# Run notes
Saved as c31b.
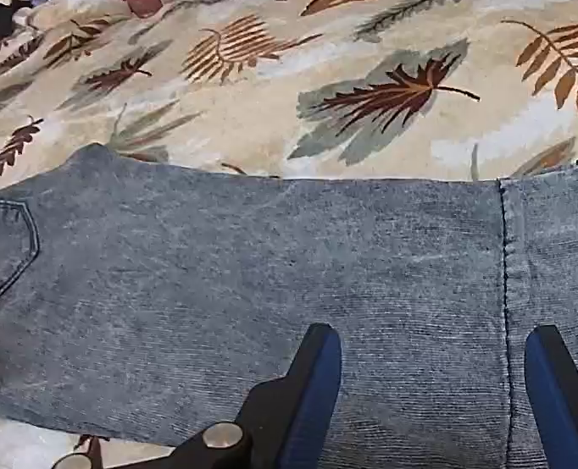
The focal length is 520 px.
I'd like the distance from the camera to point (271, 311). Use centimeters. 27.3 cm
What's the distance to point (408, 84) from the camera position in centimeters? 40.2 cm
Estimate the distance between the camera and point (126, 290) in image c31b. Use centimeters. 32.0 cm
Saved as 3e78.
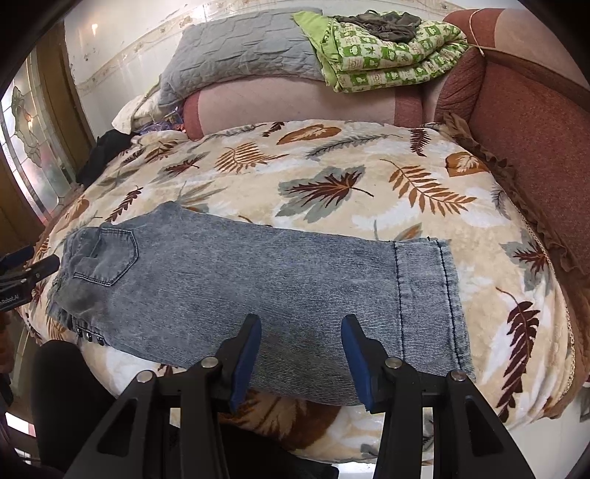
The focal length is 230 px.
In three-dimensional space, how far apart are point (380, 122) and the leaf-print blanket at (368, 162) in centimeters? 30.7 cm
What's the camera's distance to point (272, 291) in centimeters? 22.0 cm
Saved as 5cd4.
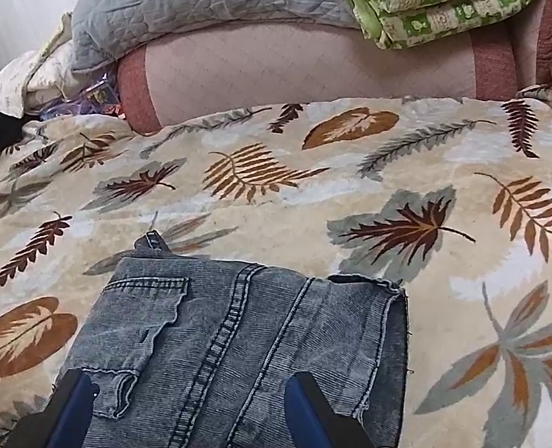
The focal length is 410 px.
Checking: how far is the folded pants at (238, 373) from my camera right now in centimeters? 23.6 cm
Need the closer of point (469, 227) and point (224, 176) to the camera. point (469, 227)
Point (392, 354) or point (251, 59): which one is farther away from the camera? point (251, 59)
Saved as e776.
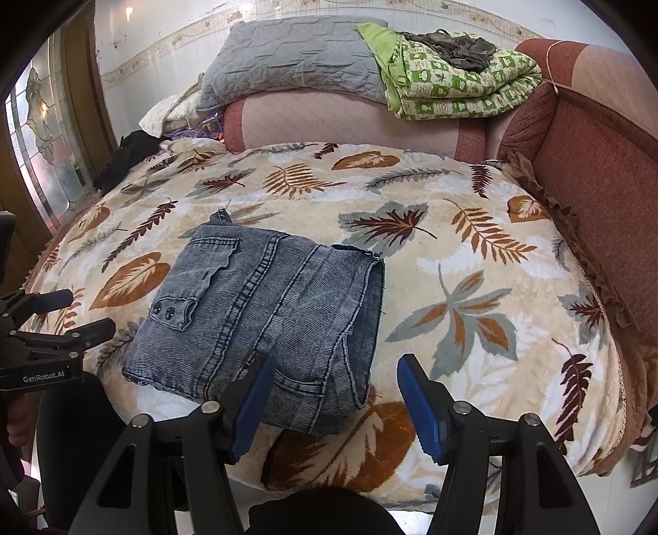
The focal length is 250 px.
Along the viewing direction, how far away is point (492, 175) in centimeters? 53.7 cm
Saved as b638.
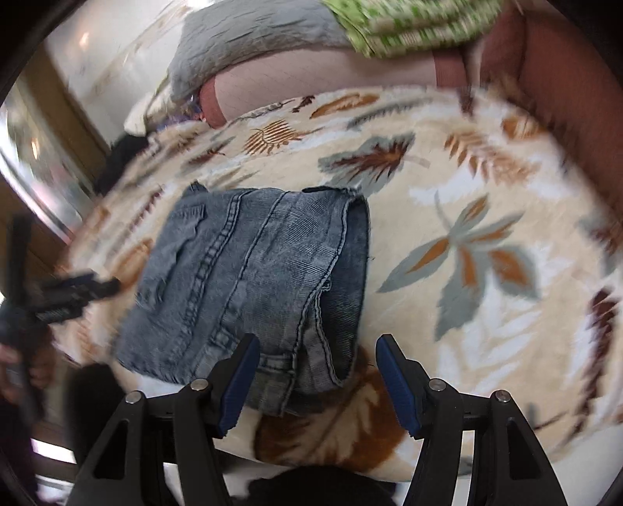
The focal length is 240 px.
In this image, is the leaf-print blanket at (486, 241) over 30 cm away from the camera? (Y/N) N
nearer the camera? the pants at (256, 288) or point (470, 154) the pants at (256, 288)
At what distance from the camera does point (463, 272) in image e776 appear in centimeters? 30.3 cm
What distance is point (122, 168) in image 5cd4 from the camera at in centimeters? 64.2 cm
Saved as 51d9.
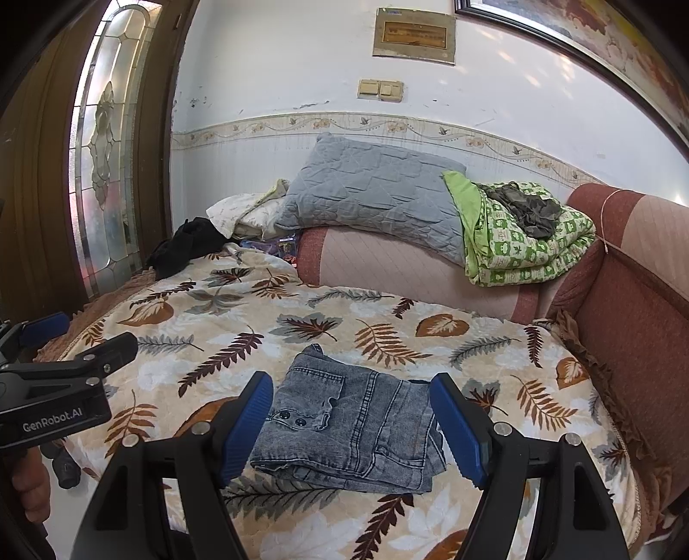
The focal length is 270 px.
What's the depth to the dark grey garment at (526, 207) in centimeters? 62.8 cm
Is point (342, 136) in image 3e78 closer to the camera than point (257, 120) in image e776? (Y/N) Y
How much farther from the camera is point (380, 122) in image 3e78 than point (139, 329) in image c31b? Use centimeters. 25.8 cm
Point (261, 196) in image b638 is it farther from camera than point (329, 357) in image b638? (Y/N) Y
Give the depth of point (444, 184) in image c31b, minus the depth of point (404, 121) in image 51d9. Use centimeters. -52.4 cm
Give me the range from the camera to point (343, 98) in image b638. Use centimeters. 45.5 cm
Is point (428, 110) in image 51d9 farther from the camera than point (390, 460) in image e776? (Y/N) Y
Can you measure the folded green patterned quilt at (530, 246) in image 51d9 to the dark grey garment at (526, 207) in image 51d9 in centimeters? 15.8 cm
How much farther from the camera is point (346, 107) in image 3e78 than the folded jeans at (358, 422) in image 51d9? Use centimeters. 21.0 cm
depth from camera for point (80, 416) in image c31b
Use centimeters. 27.3 cm
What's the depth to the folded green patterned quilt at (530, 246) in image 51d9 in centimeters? 57.1 cm
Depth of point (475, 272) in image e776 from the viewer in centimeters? 30.3 cm
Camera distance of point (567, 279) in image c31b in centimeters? 21.8 cm
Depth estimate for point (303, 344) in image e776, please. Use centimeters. 20.3 cm
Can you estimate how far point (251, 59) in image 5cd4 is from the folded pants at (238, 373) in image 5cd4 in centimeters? 62.0 cm
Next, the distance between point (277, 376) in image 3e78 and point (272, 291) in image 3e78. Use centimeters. 8.4 cm
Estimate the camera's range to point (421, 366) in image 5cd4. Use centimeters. 26.9 cm
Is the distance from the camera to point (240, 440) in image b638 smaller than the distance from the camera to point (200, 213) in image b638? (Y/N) Y
